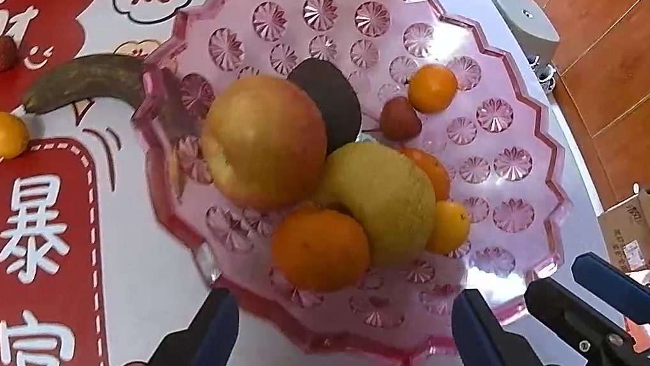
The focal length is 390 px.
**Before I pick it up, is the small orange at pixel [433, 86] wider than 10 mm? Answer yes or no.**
Yes

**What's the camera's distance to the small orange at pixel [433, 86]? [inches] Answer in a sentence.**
The estimated depth of the small orange at pixel [433, 86] from the camera is 10.5 in.

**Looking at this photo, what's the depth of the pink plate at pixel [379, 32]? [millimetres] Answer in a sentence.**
Looking through the camera, the pink plate at pixel [379, 32] is about 294 mm away.

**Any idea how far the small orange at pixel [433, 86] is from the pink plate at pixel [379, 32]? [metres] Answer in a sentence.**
The distance from the small orange at pixel [433, 86] to the pink plate at pixel [379, 32] is 0.068 m.

